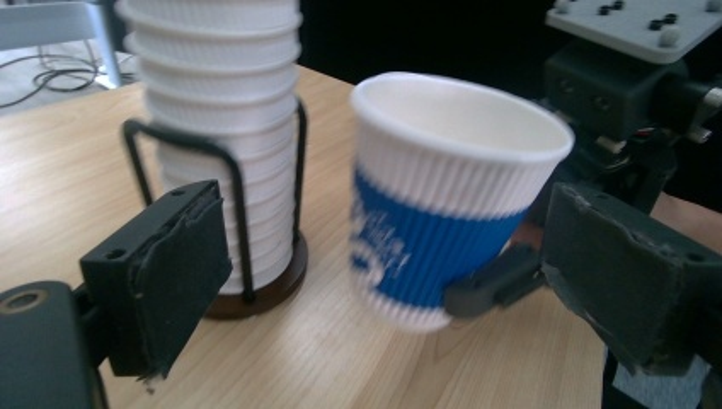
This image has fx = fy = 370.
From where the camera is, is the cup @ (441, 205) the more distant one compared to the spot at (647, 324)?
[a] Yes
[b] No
a
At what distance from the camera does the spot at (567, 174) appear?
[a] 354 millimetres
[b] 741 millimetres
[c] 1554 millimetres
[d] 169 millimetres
d
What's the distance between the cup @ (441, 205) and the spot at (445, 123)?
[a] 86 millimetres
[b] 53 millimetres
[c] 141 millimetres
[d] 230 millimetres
b
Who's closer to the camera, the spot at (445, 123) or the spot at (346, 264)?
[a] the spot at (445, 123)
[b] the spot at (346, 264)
a
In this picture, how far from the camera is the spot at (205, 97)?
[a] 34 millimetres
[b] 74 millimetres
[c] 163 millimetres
c
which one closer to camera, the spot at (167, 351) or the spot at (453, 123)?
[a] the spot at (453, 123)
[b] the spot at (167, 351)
b
